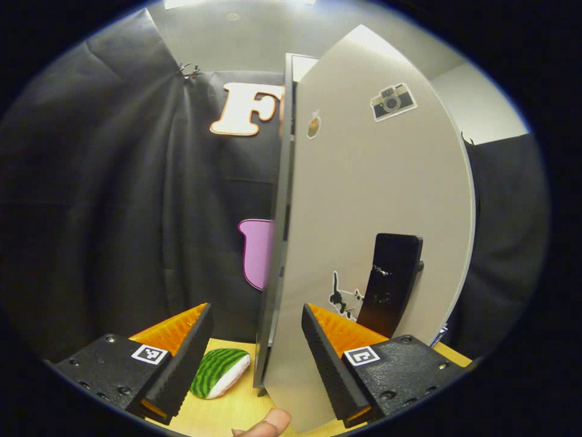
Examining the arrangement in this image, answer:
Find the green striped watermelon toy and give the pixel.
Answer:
(218, 382)

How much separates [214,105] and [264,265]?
702mm

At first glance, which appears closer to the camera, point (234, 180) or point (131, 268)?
point (131, 268)

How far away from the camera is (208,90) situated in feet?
1.892

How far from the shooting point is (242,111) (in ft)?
1.964

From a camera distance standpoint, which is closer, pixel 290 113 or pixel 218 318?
pixel 290 113

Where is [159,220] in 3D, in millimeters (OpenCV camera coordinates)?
(-417, 6, 518)

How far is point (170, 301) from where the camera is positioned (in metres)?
0.520

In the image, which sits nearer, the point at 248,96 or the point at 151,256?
the point at 151,256

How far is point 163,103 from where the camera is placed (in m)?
0.458

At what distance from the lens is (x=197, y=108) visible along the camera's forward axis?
57.8 centimetres

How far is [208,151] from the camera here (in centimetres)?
59.1

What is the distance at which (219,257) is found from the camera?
0.613 metres

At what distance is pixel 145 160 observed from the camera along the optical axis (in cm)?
43.3

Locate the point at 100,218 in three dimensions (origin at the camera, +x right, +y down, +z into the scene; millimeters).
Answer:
(-423, -3, 277)

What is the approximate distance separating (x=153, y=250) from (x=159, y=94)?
61.2 centimetres

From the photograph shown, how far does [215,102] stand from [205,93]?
0.295 feet

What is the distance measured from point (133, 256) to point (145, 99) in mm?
547
